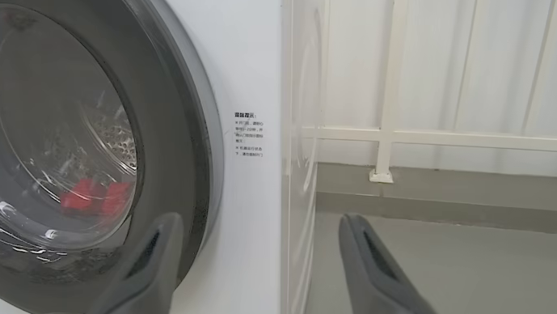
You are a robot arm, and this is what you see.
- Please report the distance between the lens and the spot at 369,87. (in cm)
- 135.5 centimetres.
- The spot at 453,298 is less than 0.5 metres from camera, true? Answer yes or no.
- No.
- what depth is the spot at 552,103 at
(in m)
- 1.279 metres.
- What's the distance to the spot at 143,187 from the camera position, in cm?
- 42.0 centimetres.
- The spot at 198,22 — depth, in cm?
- 37.9 centimetres.
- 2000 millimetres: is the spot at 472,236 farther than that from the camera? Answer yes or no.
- No.
